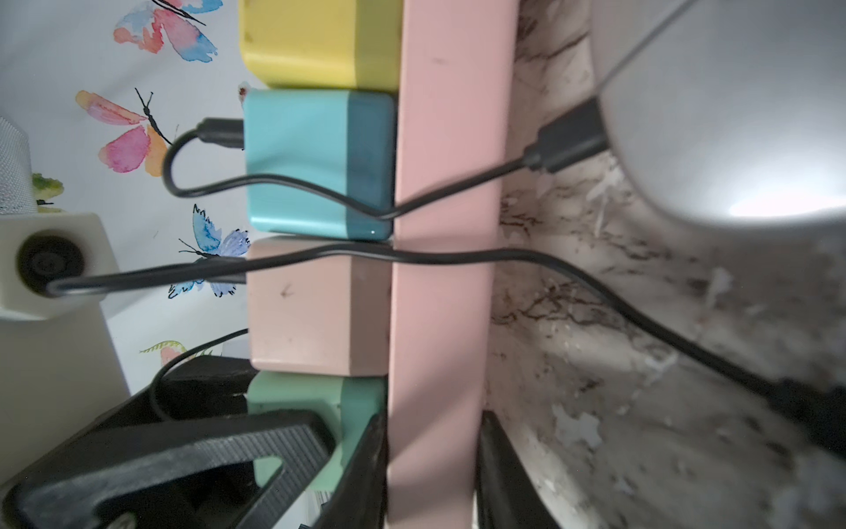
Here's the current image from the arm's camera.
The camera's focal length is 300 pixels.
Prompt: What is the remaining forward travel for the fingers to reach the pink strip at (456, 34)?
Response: 2.2 centimeters from the fingertips.

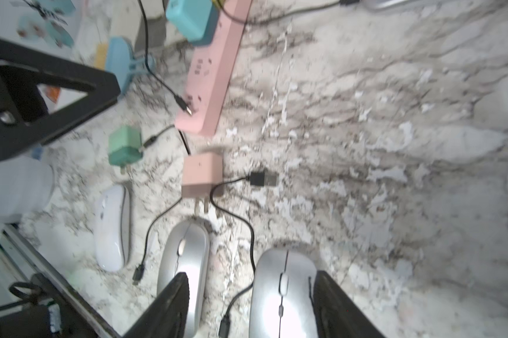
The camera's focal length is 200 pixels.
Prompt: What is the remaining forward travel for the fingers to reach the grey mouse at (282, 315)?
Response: 2.9 centimeters from the fingertips.

